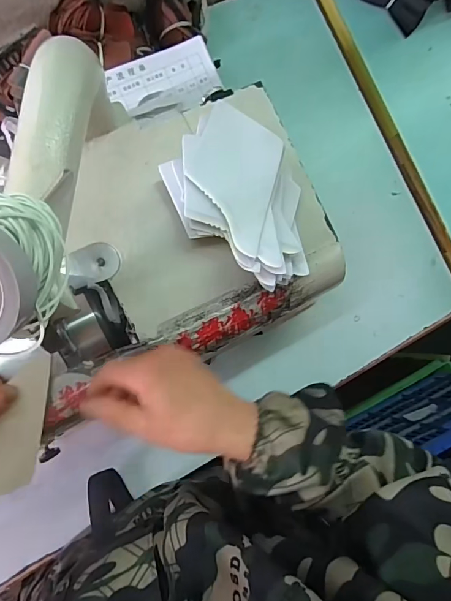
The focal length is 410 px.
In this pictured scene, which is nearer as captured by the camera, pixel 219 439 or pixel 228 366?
pixel 219 439

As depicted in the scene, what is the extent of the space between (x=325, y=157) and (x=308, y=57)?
137 mm

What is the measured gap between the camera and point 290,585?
0.23 metres

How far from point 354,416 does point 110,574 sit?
79.2 cm

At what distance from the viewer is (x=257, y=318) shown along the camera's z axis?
15.80 inches

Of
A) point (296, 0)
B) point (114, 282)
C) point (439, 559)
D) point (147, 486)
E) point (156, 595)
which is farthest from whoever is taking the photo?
point (296, 0)

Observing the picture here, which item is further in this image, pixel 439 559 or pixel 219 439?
pixel 219 439

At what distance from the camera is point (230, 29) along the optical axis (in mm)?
579

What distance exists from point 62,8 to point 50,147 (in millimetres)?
320

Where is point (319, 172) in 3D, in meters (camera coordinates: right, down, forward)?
(0.132, -0.179, 0.598)

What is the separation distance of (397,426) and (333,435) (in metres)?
0.61

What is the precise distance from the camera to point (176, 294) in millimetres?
380

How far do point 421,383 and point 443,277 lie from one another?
51.4 centimetres

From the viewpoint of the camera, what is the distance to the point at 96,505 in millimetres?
423

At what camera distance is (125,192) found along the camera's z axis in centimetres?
37.8

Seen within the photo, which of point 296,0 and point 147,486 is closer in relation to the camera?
point 147,486

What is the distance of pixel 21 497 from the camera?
0.47 m

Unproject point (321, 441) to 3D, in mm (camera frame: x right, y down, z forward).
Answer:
(68, 102, 288)

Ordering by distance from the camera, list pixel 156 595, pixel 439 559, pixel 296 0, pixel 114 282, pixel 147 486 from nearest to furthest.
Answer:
pixel 439 559 < pixel 156 595 < pixel 114 282 < pixel 147 486 < pixel 296 0

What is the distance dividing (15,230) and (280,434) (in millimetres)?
217

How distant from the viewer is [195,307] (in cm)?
37.8

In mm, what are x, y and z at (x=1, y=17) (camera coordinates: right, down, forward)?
(-239, -297, 440)

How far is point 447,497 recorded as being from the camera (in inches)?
10.91
